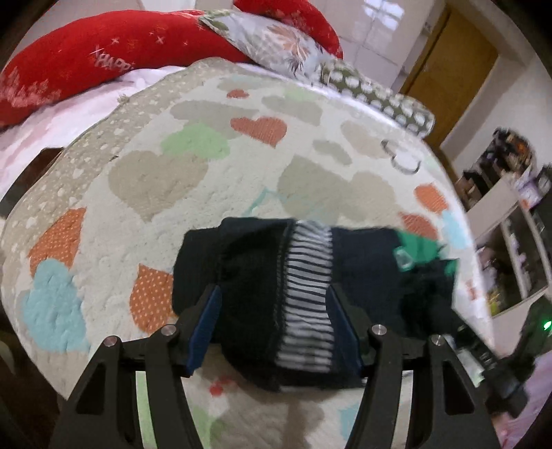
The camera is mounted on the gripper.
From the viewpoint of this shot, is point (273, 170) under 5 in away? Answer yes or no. no
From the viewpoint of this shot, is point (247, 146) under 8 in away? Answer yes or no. no
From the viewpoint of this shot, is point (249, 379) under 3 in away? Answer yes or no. no
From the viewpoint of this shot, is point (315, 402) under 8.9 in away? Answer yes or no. yes
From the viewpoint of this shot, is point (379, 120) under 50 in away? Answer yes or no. yes
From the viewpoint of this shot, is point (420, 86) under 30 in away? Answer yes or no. no
